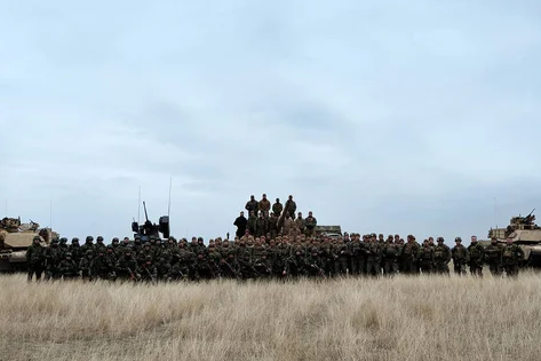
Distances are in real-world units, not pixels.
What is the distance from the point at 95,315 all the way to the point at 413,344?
569cm

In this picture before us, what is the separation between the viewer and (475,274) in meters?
16.3

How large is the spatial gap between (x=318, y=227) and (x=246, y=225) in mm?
3363

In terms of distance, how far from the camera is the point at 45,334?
29.8 feet

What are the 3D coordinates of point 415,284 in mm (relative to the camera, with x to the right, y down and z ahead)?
(3464, 2485, 14018)

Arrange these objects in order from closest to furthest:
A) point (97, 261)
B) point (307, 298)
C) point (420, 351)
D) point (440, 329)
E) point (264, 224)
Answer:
point (420, 351) → point (440, 329) → point (307, 298) → point (97, 261) → point (264, 224)

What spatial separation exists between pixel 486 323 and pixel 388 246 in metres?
8.56

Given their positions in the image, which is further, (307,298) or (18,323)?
(307,298)

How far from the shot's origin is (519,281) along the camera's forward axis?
45.8 ft

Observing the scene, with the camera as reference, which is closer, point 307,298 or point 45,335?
point 45,335

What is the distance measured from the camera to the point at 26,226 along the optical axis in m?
22.6

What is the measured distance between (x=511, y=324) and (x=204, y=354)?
191 inches

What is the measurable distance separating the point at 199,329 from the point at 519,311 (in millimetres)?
5373

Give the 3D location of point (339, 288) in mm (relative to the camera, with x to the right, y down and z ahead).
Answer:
(1658, 2600, 14209)

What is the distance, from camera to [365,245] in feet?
56.9

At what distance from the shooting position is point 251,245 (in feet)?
55.7

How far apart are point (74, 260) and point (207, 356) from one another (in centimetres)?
1072

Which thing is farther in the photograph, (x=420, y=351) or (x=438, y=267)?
(x=438, y=267)

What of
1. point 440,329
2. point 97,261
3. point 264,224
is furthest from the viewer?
point 264,224

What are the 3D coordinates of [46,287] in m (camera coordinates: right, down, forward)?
(-5.21, 2.47, 13.71)

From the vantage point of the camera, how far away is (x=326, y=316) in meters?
10.3

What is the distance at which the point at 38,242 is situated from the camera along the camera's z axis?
54.1 ft

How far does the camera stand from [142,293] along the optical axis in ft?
41.2
